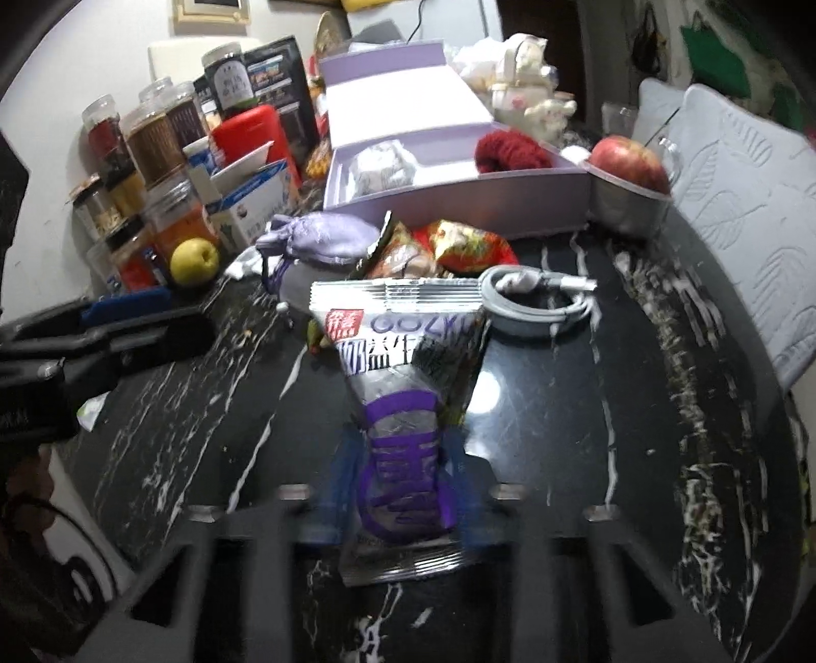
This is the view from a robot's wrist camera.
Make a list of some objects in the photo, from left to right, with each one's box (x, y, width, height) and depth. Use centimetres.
spice jar: [144, 175, 75, 87]; 25.7 cm
yellow apple: [170, 238, 49, 49]; 25.8 cm
purple fabric pouch: [256, 212, 123, 55]; 16.0 cm
lavender gift box: [321, 42, 270, 197]; 36.6 cm
red snack packet: [414, 220, 105, 54]; 18.8 cm
coiled white cable: [479, 265, 118, 73]; 16.4 cm
metal bowl: [583, 163, 89, 76]; 18.7 cm
red apple: [588, 136, 83, 59]; 16.5 cm

